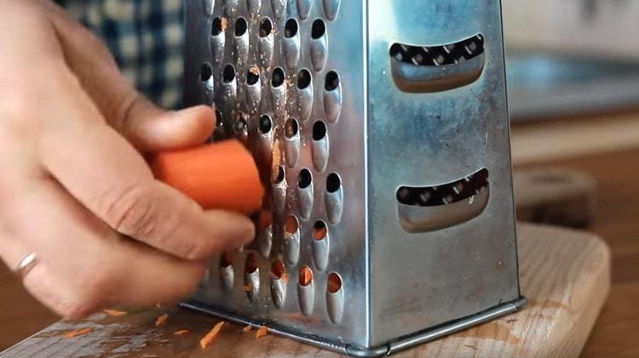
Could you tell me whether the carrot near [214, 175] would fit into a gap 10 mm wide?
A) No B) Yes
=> A)
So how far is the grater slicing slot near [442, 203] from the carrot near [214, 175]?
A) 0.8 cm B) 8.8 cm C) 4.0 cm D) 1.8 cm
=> B)
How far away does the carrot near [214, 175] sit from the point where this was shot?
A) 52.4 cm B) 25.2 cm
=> A)
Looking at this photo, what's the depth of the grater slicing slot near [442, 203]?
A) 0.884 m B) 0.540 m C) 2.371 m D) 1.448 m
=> B)
